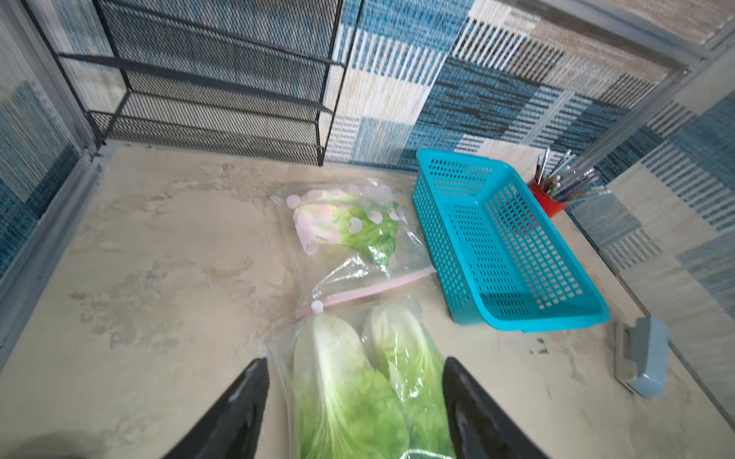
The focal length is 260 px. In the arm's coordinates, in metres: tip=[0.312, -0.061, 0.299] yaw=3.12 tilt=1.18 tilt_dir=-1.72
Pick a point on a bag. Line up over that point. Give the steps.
Bag: pixel (358, 254)
Where the gripper would land: (289, 422)
Error right in the picture ~ 0.071 m
Error up in the picture ~ 0.201 m
Picture right, in the arm's axes = (cos(yaw), sin(yaw)) = (cos(3.12), sin(3.12)) = (-1.000, 0.022)
Picture up, in the arm's axes = (-sin(yaw), cos(yaw)) = (-0.022, -1.000)
Move = error right * picture right + error up * picture up = 0.071 * (-1.000, 0.022) + 0.201 * (-0.022, -1.000) = (-0.075, -0.199) m
New position = tip + move = (0.312, -0.061) + (-0.075, -0.199) = (0.237, -0.260) m
Distance to move = sqrt((-0.075)**2 + (-0.199)**2) = 0.213 m
Lined up before moving (within 0.02 m)? 0.213 >= 0.02, so no
